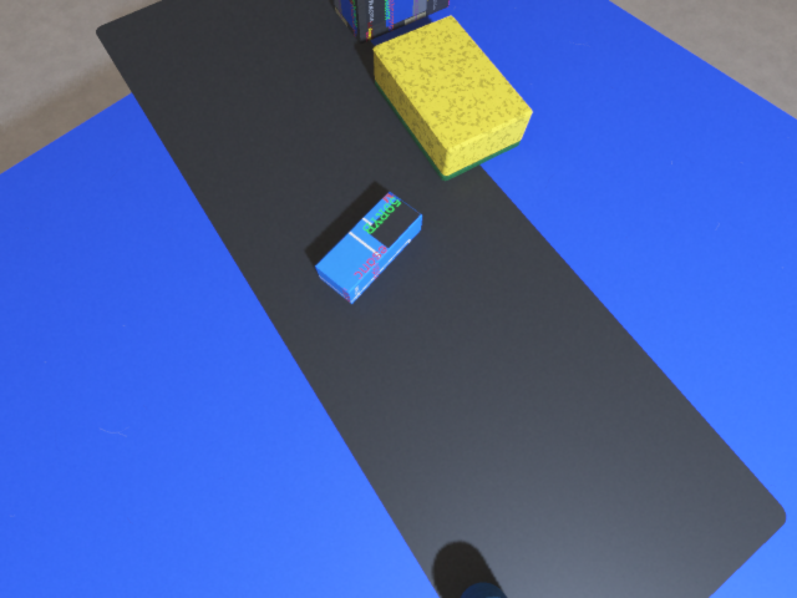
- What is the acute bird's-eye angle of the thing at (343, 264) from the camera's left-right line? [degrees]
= 50
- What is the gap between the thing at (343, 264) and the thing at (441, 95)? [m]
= 0.045
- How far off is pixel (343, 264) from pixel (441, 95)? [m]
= 0.149
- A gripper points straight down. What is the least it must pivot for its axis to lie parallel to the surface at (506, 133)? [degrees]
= 0
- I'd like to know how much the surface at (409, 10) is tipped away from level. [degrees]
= 90
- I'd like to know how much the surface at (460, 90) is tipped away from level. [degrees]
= 0
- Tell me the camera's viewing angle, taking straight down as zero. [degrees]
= 20
